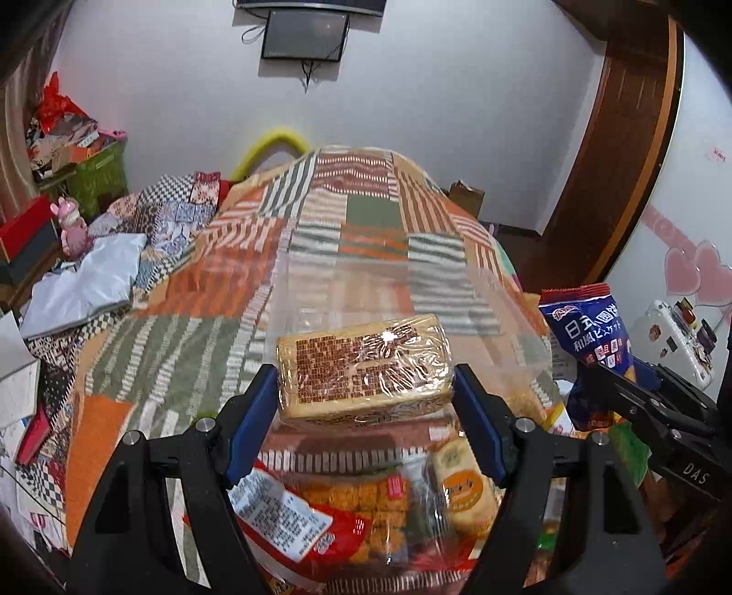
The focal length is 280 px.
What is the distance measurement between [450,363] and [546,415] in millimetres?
238

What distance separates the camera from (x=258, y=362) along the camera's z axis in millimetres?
265

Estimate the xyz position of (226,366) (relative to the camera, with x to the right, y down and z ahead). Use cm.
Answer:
(-14.3, 7.2, 25.3)

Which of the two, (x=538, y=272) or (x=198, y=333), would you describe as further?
(x=538, y=272)

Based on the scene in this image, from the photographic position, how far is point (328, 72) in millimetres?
1100

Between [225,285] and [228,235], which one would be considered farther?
[228,235]

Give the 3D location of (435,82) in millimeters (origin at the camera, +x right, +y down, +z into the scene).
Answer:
(388, -1206, 1219)

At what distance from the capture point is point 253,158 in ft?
4.347

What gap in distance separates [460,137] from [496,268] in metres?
1.366

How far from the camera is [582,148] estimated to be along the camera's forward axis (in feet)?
4.915

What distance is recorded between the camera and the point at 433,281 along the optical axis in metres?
0.446

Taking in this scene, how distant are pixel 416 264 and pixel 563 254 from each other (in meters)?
2.056

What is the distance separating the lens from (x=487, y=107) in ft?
4.442

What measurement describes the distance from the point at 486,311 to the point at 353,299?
0.638 ft

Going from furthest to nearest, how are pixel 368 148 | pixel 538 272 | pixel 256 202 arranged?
pixel 538 272 → pixel 368 148 → pixel 256 202

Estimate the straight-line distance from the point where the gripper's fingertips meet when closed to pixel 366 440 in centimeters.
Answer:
12.2

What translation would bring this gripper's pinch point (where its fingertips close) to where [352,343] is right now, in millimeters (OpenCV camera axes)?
(-6, -15, -17)

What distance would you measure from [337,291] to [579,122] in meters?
2.442

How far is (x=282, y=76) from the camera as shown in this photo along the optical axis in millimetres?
1065

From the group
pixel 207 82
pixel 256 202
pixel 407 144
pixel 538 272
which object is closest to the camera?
pixel 256 202

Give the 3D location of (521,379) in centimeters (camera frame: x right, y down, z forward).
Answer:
(18.8, 10.1, 29.4)

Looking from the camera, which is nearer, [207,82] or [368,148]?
[368,148]

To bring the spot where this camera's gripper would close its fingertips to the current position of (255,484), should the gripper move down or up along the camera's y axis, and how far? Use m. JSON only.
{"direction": "down", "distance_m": 0.081}

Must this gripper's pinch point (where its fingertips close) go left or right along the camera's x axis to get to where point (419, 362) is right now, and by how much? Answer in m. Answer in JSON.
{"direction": "right", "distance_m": 0.021}

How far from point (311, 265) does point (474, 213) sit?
4.508 ft

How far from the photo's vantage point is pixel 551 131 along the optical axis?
149.6 cm

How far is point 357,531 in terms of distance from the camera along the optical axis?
0.391 ft
